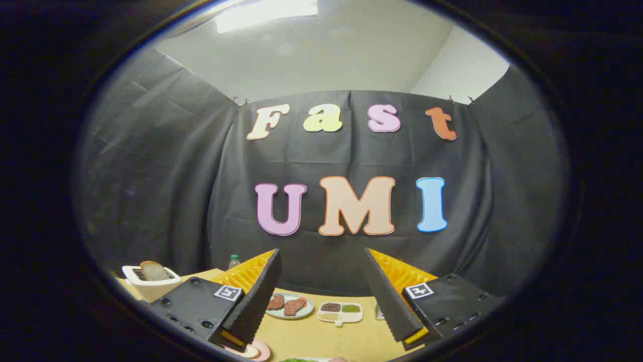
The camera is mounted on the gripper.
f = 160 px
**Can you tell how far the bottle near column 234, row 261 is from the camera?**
Roughly 501 millimeters.

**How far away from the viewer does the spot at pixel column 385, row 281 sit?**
Roughly 81 millimeters.

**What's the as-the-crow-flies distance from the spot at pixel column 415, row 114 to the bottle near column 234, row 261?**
Roughly 1192 millimeters.

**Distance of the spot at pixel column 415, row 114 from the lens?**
Roughly 741 millimeters.

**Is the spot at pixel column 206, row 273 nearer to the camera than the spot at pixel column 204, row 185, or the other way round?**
The spot at pixel column 206, row 273.

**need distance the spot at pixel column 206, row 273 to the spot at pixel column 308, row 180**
Roughly 780 millimeters.

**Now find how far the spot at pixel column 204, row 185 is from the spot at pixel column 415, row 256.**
Roughly 1220 millimeters.

